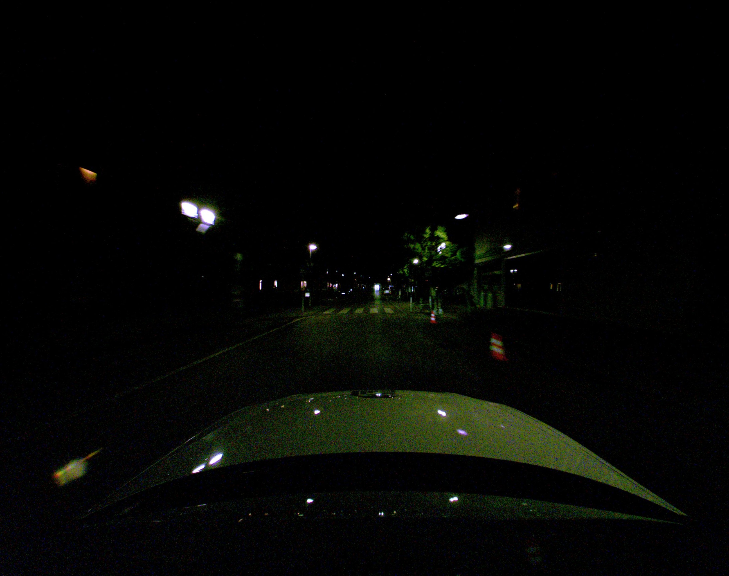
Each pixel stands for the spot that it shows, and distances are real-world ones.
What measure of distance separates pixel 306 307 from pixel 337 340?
14.6 metres

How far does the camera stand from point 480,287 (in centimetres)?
1858

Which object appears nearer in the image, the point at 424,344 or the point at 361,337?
the point at 424,344

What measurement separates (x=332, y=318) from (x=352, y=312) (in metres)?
3.67

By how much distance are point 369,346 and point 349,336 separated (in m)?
1.80

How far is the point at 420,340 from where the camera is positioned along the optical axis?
8031 mm

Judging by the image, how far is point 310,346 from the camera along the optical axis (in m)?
7.26

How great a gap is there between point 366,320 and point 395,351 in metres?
6.31

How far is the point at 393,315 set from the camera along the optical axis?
49.3 feet

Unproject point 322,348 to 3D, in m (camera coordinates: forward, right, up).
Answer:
(7.06, -1.23, -1.59)

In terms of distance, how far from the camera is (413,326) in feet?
35.0

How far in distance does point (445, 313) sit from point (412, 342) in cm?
827

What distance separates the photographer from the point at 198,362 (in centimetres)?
585

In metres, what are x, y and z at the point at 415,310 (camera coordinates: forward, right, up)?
(18.21, 3.09, -1.56)

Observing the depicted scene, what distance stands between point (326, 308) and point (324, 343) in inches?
519

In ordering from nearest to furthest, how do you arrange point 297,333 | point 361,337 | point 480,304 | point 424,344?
point 424,344 < point 361,337 < point 297,333 < point 480,304

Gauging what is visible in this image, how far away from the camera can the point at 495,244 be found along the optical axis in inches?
643

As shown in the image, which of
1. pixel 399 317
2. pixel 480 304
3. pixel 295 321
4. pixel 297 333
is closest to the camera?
pixel 297 333

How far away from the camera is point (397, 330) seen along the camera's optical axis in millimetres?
9750

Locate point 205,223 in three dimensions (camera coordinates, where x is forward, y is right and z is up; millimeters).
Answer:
(10585, -6355, 2401)

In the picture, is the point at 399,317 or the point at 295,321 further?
the point at 399,317

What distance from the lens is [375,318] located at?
13.8 m

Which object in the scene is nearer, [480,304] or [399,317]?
[399,317]
